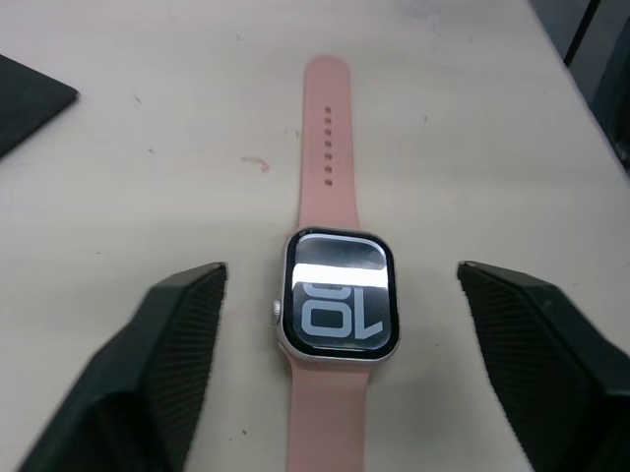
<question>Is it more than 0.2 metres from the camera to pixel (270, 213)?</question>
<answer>No</answer>
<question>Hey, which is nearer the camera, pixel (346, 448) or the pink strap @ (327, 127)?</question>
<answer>Pixel (346, 448)</answer>
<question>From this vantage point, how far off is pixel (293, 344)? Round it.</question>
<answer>10 centimetres</answer>
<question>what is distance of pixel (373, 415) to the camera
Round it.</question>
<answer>11 centimetres</answer>
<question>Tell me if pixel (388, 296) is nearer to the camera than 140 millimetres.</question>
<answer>Yes</answer>
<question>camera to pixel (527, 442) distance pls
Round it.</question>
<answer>7 centimetres</answer>
